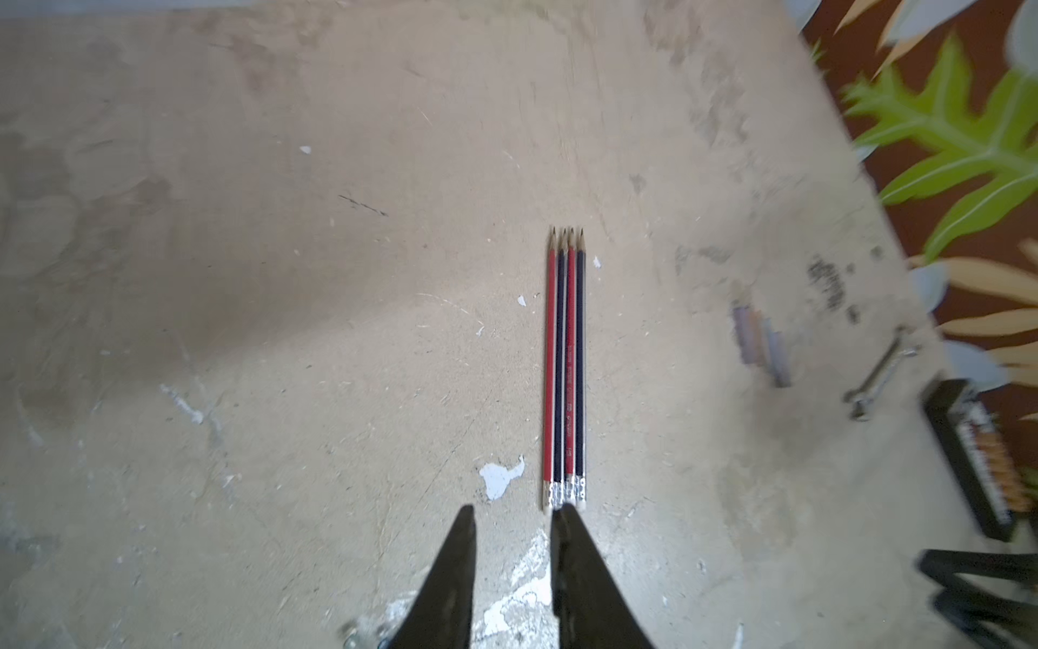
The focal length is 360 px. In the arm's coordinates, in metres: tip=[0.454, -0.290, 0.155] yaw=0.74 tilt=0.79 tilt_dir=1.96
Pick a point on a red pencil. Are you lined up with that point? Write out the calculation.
Red pencil: at (549, 461)
Spot straight below the gripper: (442, 468)
Offset right in the image ≈ 0.069 m
Offset up in the image ≈ 0.002 m
Image right, in the arm's axes = (cos(yaw), sin(yaw)) = (cos(0.74), sin(0.74)) = (0.738, 0.674)
Image up, in the arm's axes = (-sin(yaw), cos(yaw)) = (-0.674, 0.738)
Move = offset right × image right + offset up × image up = 0.069 × (0.738, 0.674) + 0.002 × (-0.674, 0.738) = (0.050, 0.048) m
Goal = tip + move = (0.454, -0.290) + (0.050, 0.048) = (0.504, -0.242) m
Length of the move = √(0.050² + 0.048²) = 0.069 m
Lined up (within 0.02 m)? 0.069 ≥ 0.02, so no
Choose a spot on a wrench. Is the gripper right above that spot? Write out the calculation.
Wrench: at (863, 397)
Spot straight below the gripper: (442, 468)
Offset right in the image ≈ 0.410 m
Offset up in the image ≈ 0.046 m
Image right, in the arm's axes = (cos(yaw), sin(yaw)) = (cos(0.74), sin(0.74)) = (0.738, 0.674)
Image up, in the arm's axes = (-sin(yaw), cos(yaw)) = (-0.674, 0.738)
Move = offset right × image right + offset up × image up = 0.410 × (0.738, 0.674) + 0.046 × (-0.674, 0.738) = (0.272, 0.310) m
Goal = tip + move = (0.454, -0.290) + (0.272, 0.310) = (0.726, 0.020) m
Length of the move = √(0.272² + 0.310²) = 0.412 m
Lined up (within 0.02 m)? 0.412 ≥ 0.02, so no
